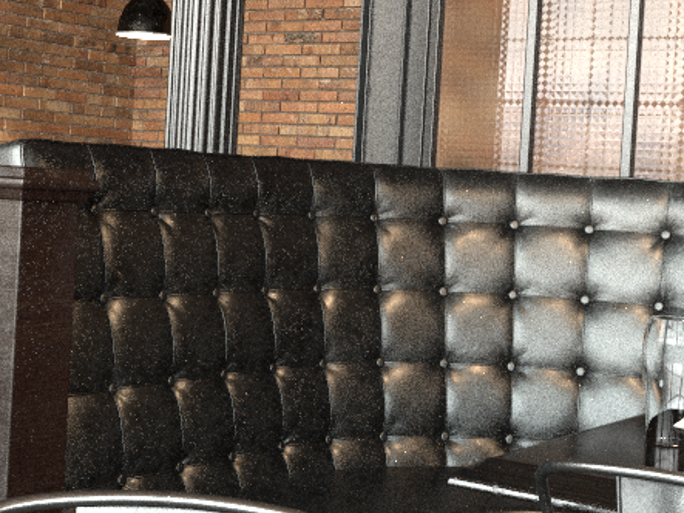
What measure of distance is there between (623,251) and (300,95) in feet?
17.5

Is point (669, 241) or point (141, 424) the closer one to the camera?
point (141, 424)

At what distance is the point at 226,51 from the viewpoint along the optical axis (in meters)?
3.65

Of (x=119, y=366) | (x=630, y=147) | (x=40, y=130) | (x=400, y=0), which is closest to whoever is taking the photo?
(x=119, y=366)

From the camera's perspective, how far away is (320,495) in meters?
2.85

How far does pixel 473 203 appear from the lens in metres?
3.40

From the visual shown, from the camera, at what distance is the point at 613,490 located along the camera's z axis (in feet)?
6.47

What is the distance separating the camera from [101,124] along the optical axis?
9035mm

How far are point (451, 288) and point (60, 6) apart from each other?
19.3 feet

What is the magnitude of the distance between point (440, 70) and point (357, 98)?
0.29 meters

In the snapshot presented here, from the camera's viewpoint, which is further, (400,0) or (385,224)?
(400,0)

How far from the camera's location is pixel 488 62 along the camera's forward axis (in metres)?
4.13

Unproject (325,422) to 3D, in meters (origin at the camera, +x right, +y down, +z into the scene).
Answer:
(-0.04, 0.38, 3.16)

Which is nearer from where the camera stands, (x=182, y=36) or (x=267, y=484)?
(x=267, y=484)

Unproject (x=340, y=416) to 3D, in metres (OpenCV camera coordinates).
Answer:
(0.00, 0.37, 3.19)

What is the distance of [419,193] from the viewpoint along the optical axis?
336cm

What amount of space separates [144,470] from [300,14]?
6.16 meters

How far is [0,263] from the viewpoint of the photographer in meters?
2.34

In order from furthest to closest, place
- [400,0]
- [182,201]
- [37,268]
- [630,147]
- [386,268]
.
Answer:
[400,0], [630,147], [386,268], [182,201], [37,268]

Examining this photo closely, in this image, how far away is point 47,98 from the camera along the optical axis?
858cm

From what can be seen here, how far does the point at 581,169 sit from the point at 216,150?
1.07 metres

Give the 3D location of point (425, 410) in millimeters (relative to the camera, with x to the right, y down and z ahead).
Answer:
(197, 365, 3296)

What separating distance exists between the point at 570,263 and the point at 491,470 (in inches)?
54.7
